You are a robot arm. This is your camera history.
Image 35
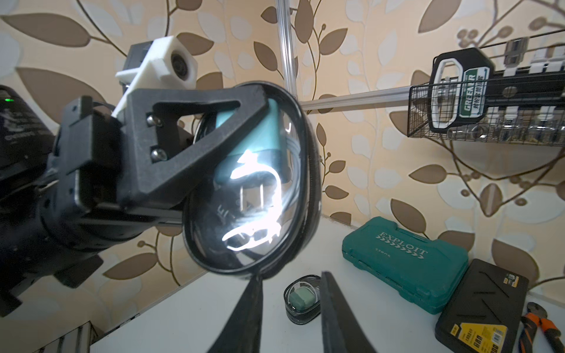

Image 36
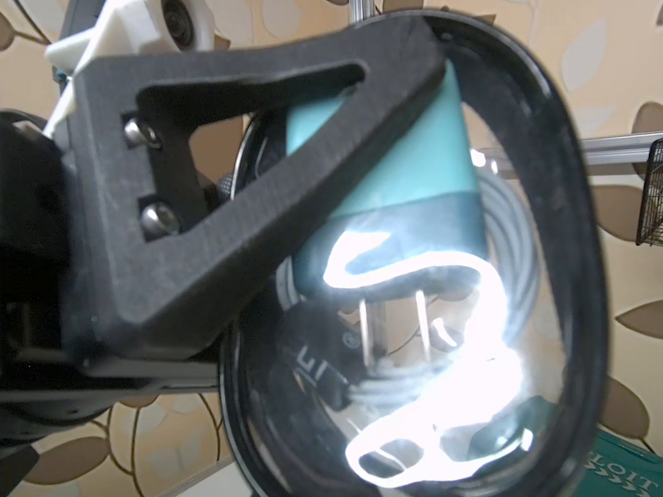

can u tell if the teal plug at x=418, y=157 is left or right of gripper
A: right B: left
A
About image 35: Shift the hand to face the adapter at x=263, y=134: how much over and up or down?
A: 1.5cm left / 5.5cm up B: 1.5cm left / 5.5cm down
A
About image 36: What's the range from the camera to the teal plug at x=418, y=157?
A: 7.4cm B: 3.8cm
A
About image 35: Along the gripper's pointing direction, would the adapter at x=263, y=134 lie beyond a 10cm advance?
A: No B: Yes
A
